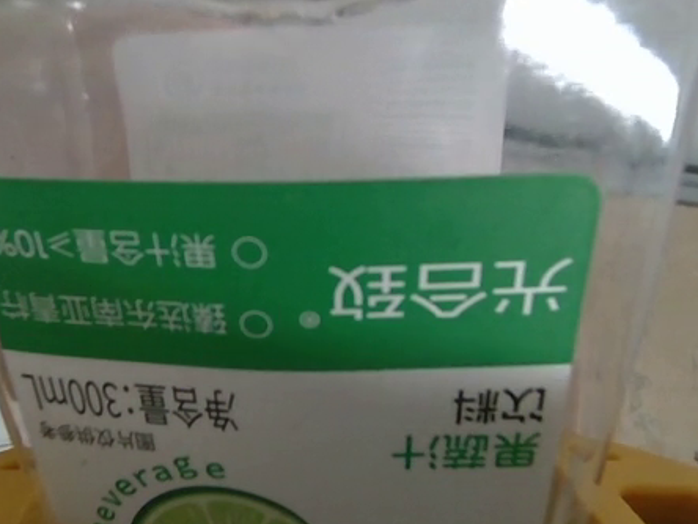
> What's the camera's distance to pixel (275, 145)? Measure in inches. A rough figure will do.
2 inches
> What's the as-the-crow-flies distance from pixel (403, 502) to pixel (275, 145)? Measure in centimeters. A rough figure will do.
4 centimeters
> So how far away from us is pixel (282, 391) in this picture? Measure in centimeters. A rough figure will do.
6 centimeters
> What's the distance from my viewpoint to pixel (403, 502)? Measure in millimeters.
63 millimeters
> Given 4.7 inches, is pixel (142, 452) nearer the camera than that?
yes
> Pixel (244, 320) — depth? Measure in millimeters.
56 millimeters
